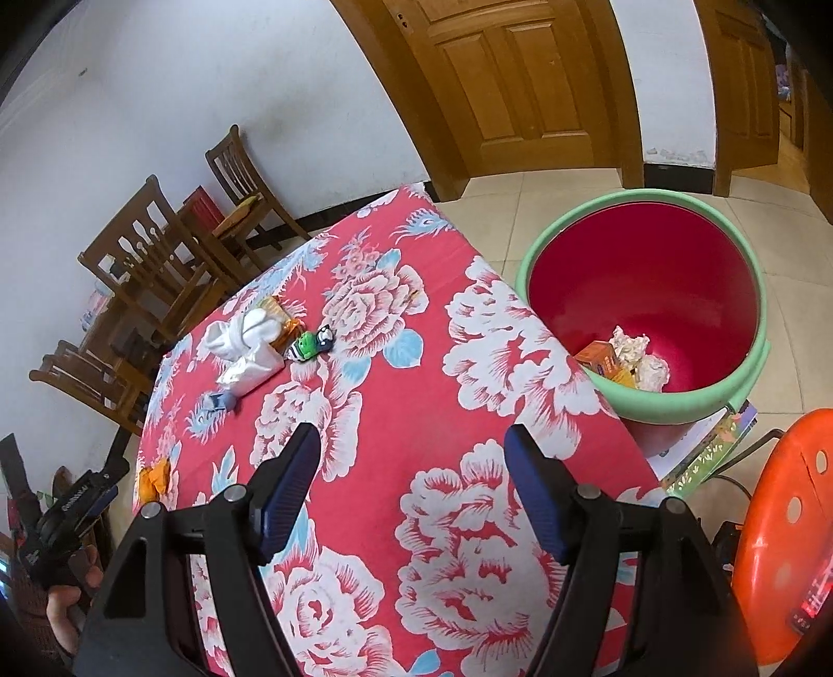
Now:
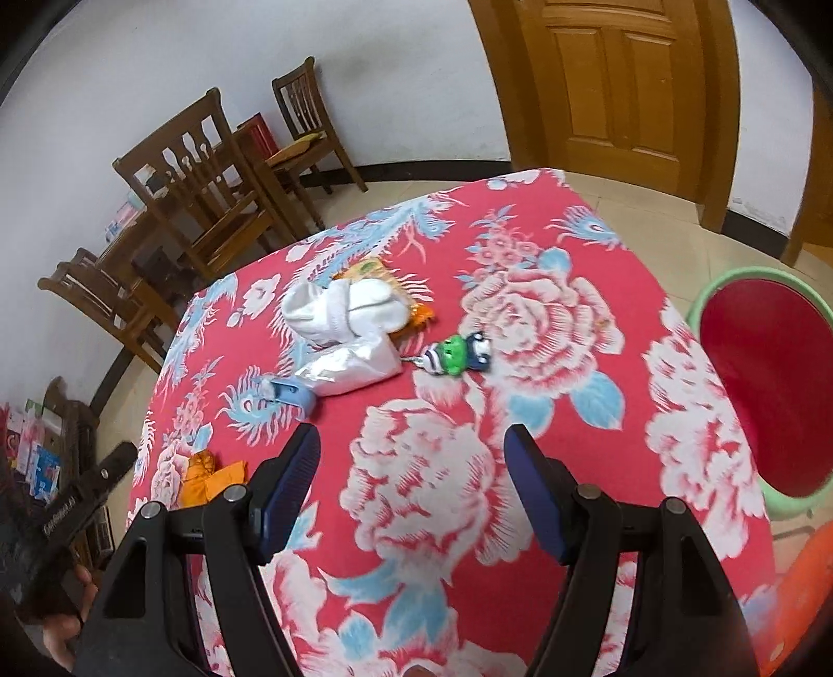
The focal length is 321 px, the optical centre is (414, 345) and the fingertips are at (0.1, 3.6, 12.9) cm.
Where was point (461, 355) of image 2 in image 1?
[309, 343]
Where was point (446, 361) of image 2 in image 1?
[301, 350]
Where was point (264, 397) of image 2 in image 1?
[208, 409]
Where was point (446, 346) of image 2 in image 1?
[300, 340]
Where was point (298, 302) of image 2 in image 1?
[213, 335]
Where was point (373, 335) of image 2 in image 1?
[258, 344]
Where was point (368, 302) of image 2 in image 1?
[253, 324]
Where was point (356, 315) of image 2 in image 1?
[247, 334]
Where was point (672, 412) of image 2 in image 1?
[469, 341]
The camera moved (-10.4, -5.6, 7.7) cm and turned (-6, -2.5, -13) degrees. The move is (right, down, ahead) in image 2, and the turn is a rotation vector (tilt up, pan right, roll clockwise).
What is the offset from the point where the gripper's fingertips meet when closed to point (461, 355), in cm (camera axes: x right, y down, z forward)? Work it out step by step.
In image 1: (309, 343)
Lens distortion: small
Corrected for the turn = (309, 343) rotated by (6, 2.5, 13) degrees = (330, 288)
Disparity in x = 330 - 461 = -131 px
Pixels from centre = 330 - 414 = -84 px
Depth = (focal length * move right - pixels from centre * move ahead) / disparity = (321 * (-10.4) - (-84) * 7.7) / (-131) = (-3338.4 - (-646.8)) / (-131) = -2691.6 / (-131) = 20.5 cm
Right of the camera = (x - centre x) * depth / focal length = (461 - 414) * 20.5 / 321 = 3.0 cm
Down from the camera = (y - centre y) * depth / focal length = (355 - 345) * 20.5 / 321 = 0.6 cm
From the fingertips = (right, down, depth) - fingertips = (3.0, 0.6, 20.5) - (0.1, 3.6, 12.9) = (2.9, -3.0, 7.6) cm
Between the fingers? no
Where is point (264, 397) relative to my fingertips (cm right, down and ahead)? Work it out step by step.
In image 1: (208, 409)
Lens distortion: significant, but it mostly cancels in the depth
Corrected for the turn = (208, 409) rotated by (6, 2.5, 13) degrees = (224, 329)
Disparity in y = 329 - 397 = -68 px
Pixels from centre = 329 - 345 = -16 px
Depth = (focal length * move down - pixels from centre * move ahead) / disparity = (321 * (-5.6) - (-16) * 7.7) / (-68) = (-1797.6 - (-123.2)) / (-68) = -1674.4 / (-68) = 24.6 cm
Right of the camera ~ -12.6 cm
Down from the camera ~ 4.4 cm
From the fingertips = (right, down, depth) - fingertips = (-12.6, 4.4, 24.6) - (0.1, 3.6, 12.9) = (-12.7, 0.8, 11.7) cm
Between the fingers? no
